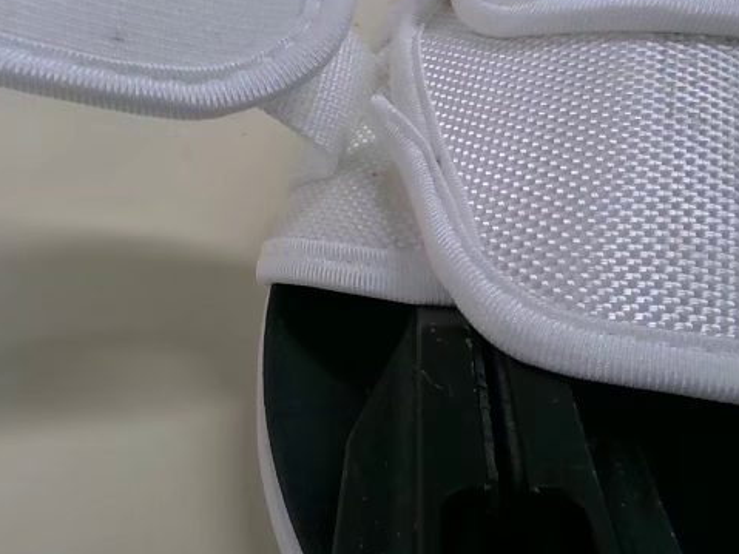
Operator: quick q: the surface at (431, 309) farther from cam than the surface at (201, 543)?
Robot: nope
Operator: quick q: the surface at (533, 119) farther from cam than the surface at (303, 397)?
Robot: nope
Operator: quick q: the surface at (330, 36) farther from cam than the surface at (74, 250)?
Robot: nope
